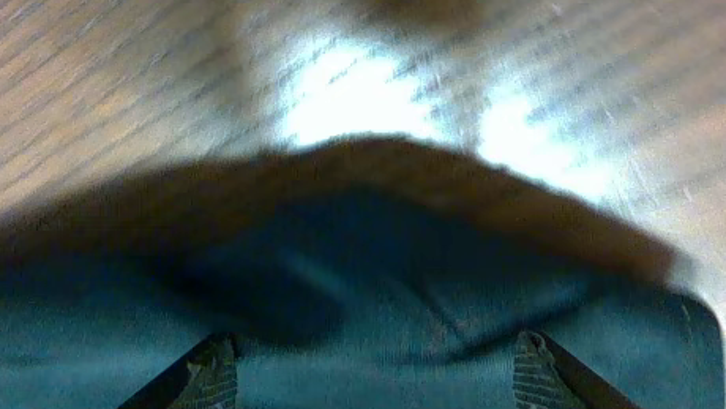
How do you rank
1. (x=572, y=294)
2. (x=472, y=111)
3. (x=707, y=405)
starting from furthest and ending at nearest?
1. (x=707, y=405)
2. (x=572, y=294)
3. (x=472, y=111)

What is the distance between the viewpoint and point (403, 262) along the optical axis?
119mm

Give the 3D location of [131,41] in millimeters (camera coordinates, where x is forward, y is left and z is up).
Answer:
(95, 43, 30)

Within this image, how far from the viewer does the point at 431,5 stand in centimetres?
8.9

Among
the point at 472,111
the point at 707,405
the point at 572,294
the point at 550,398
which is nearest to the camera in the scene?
the point at 550,398

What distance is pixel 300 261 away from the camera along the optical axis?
0.120m

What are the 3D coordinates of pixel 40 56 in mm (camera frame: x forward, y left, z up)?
(97, 62, 28)

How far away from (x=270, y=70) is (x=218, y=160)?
25 millimetres

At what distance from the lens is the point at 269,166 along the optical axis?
0.110 meters

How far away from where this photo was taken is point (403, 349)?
0.131m

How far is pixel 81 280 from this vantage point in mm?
126

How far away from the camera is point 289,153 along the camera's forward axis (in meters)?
0.108

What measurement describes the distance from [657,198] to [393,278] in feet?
0.202

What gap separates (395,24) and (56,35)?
0.208 feet

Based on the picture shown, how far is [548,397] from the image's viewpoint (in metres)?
0.079

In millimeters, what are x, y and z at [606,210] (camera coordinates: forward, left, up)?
(114, -55, -1)

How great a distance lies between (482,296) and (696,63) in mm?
66

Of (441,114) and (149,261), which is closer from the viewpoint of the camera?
(441,114)

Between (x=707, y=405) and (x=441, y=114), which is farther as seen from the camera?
(x=707, y=405)

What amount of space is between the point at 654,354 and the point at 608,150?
6.1 centimetres

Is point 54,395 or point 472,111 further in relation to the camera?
point 54,395

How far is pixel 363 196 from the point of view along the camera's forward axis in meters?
0.113

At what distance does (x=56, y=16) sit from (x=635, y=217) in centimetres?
12.6
